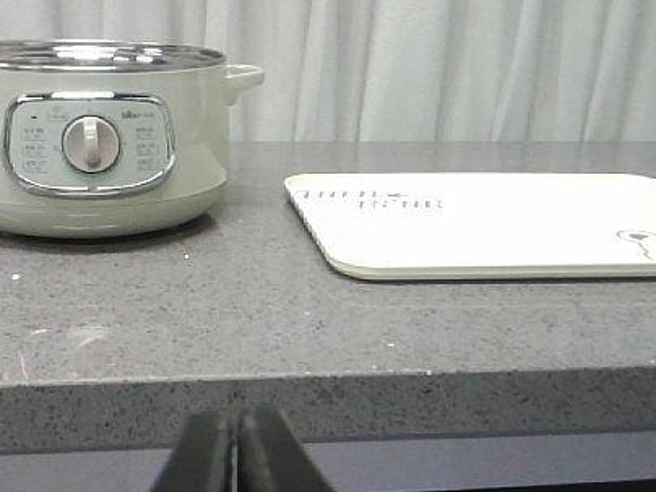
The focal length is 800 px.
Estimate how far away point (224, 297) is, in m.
0.49
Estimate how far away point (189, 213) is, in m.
0.60
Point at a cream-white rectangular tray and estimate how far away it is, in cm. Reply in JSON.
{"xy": [630, 237], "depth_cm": 64.3}
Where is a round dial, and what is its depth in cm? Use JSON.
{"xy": [90, 137], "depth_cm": 52.9}
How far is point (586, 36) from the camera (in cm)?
103.9
